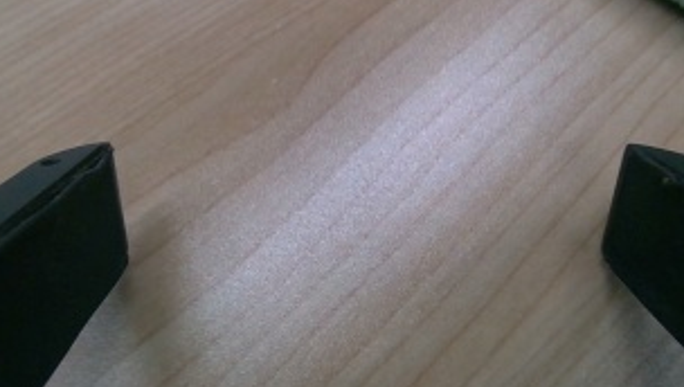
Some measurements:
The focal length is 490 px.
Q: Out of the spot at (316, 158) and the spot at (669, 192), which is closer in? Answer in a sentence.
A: Measured from the camera, the closer of the spot at (316, 158) and the spot at (669, 192) is the spot at (669, 192).
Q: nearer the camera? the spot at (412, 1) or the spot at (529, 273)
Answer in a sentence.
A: For the spot at (412, 1) versus the spot at (529, 273), closer to the camera is the spot at (529, 273).
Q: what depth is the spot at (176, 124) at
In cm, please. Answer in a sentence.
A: From the lens, the spot at (176, 124) is about 11.0 centimeters away.
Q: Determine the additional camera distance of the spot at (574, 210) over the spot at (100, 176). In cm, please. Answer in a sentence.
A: The additional distance from the camera to the spot at (574, 210), beyond the spot at (100, 176), is 2.6 centimeters.
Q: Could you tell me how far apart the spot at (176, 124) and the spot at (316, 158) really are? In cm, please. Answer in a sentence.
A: The estimated distance from the spot at (316, 158) to the spot at (176, 124) is 3.3 centimeters.
